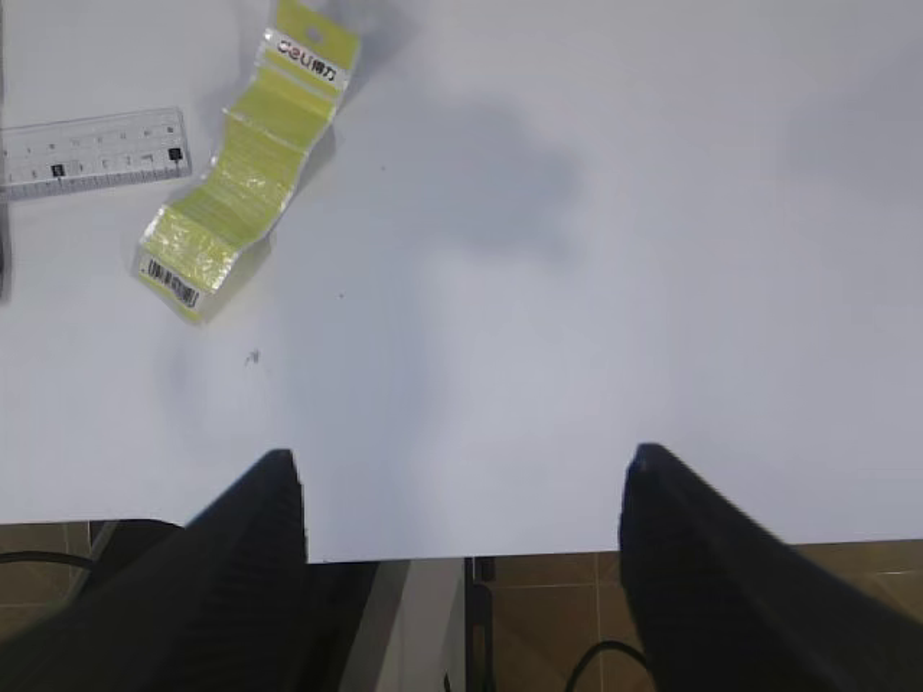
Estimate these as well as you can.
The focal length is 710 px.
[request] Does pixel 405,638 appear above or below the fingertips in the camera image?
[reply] below
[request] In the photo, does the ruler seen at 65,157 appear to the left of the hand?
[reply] yes
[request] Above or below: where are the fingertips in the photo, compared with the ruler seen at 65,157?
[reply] below
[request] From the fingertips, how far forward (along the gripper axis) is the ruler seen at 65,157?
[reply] 22.0 cm
